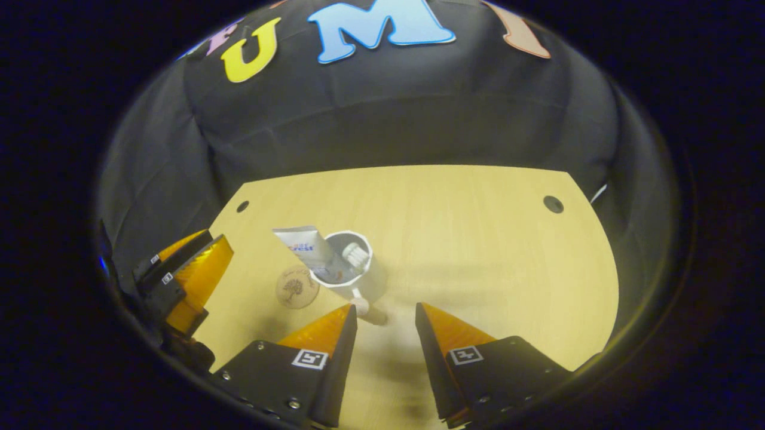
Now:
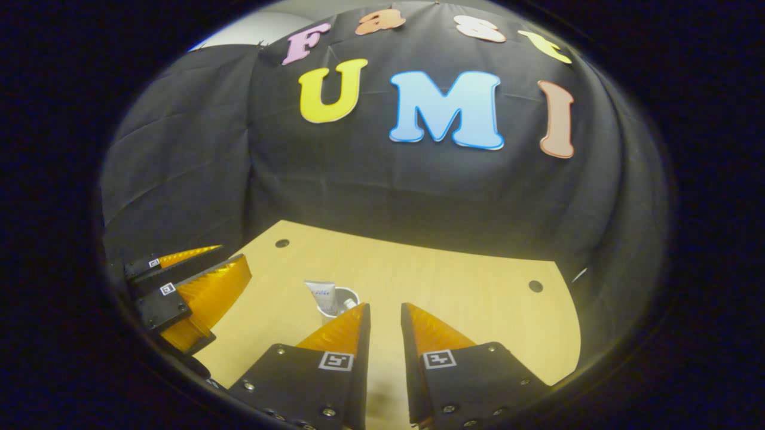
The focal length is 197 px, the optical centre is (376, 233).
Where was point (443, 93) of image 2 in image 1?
[366, 9]
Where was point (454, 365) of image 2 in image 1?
on the gripper
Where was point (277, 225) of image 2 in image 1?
[240, 190]
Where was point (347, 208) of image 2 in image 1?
[303, 145]
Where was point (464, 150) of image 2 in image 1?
[408, 48]
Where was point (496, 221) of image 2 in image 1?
[475, 119]
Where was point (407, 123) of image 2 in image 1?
[334, 44]
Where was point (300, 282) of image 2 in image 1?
[267, 235]
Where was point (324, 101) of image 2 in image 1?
[246, 61]
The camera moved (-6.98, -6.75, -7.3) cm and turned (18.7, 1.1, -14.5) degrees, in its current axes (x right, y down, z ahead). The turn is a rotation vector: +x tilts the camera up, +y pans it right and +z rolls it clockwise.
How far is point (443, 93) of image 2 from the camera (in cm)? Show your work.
Same point in image 1: (366, 9)
Lens distortion: too large to triangulate
Estimated depth ≈ 35.1 cm
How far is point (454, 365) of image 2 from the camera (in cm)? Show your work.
Same point in image 1: it moves with the camera, so can't triangulate
Estimated depth ≈ 6.0 cm
